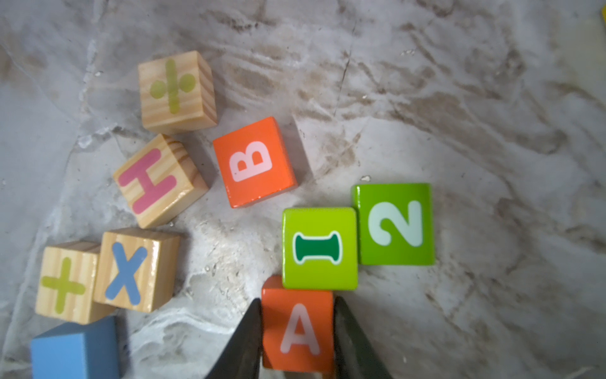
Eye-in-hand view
Camera-to-block near [297, 330] range (cm)? Reply in plain English.
=> Roughly 8.4cm.
Sideways adjustment for the block near [297, 330] (cm)? Reply in plain English.
=> For the block near [297, 330]: 0.1cm to the left.
